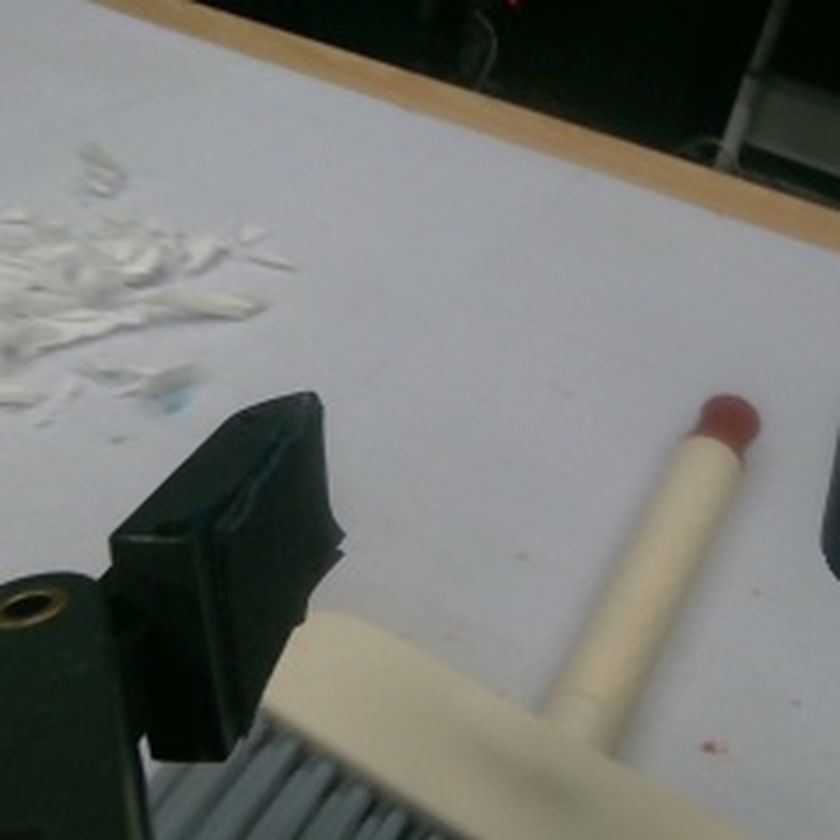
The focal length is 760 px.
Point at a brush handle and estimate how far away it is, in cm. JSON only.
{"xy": [593, 694], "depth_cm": 19.7}
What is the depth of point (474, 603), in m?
0.22
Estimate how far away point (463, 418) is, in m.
0.28
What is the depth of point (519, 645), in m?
0.21
